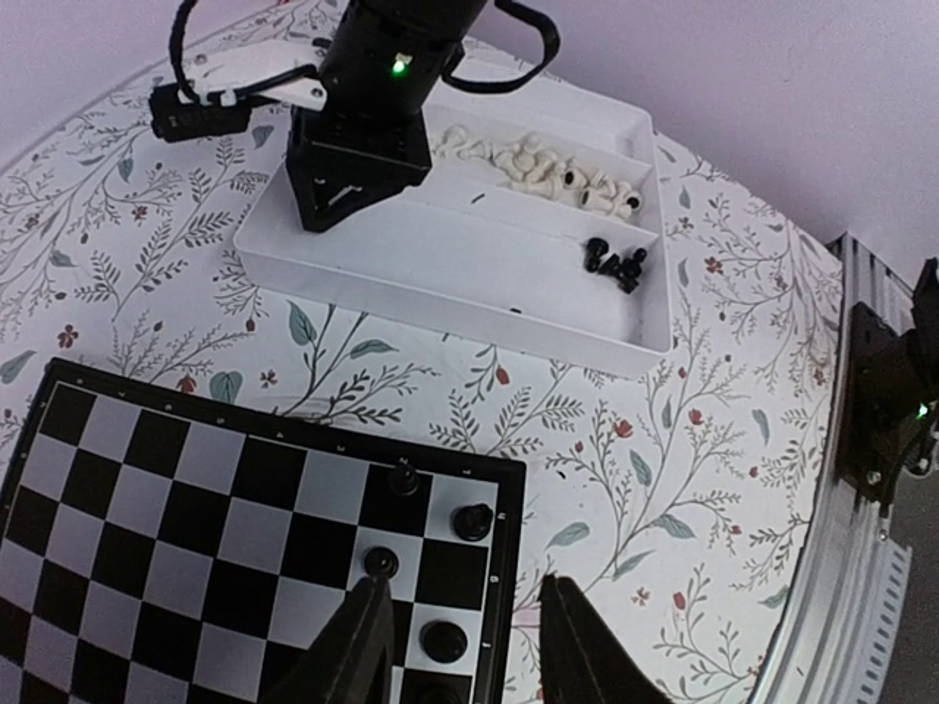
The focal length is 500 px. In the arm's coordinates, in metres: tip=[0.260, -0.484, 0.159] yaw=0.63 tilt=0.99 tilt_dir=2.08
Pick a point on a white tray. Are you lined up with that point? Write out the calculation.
White tray: at (487, 270)
Spot straight below the gripper: (415, 605)
Gap right in the image ≈ 0.040 m
Gap up in the image ≈ 0.205 m
Image right, in the arm's axes = (cos(yaw), sin(yaw)) = (cos(0.63), sin(0.63)) = (0.808, 0.589)
Image up, in the arm's axes = (-sin(yaw), cos(yaw)) = (-0.589, 0.808)
Move = gap right * image right + gap up * image up = 0.040 * (0.808, 0.589) + 0.205 * (-0.589, 0.808) = (-0.088, 0.189) m
Goal = tip + move = (0.260, -0.484) + (-0.088, 0.189) = (0.172, -0.295) m
Distance to move = sqrt((-0.088)^2 + 0.189^2) = 0.208 m
Lined up (within 0.02 m)? 0.208 >= 0.02, so no
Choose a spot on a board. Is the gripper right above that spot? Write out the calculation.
Board: at (187, 536)
Spot straight below the gripper: (415, 605)
Gap right in the image ≈ -0.111 m
Gap up in the image ≈ 0.021 m
Image right, in the arm's axes = (cos(yaw), sin(yaw)) = (cos(0.63), sin(0.63)) = (0.808, 0.589)
Image up, in the arm's axes = (-sin(yaw), cos(yaw)) = (-0.589, 0.808)
Move = gap right * image right + gap up * image up = -0.111 * (0.808, 0.589) + 0.021 * (-0.589, 0.808) = (-0.102, -0.048) m
Goal = tip + move = (0.260, -0.484) + (-0.102, -0.048) = (0.158, -0.532) m
Distance to move = sqrt((-0.102)^2 + (-0.048)^2) = 0.113 m
Lined up (within 0.02 m)? 0.113 >= 0.02, so no
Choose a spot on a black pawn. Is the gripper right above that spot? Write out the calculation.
Black pawn: at (474, 519)
Spot straight below the gripper: (415, 605)
Gap right in the image ≈ 0.025 m
Gap up in the image ≈ 0.040 m
Image right, in the arm's axes = (cos(yaw), sin(yaw)) = (cos(0.63), sin(0.63)) = (0.808, 0.589)
Image up, in the arm's axes = (-sin(yaw), cos(yaw)) = (-0.589, 0.808)
Move = gap right * image right + gap up * image up = 0.025 * (0.808, 0.589) + 0.040 * (-0.589, 0.808) = (-0.003, 0.047) m
Goal = tip + move = (0.260, -0.484) + (-0.003, 0.047) = (0.257, -0.437) m
Distance to move = sqrt((-0.003)^2 + 0.047^2) = 0.047 m
Lined up (within 0.02 m)? 0.047 >= 0.02, so no
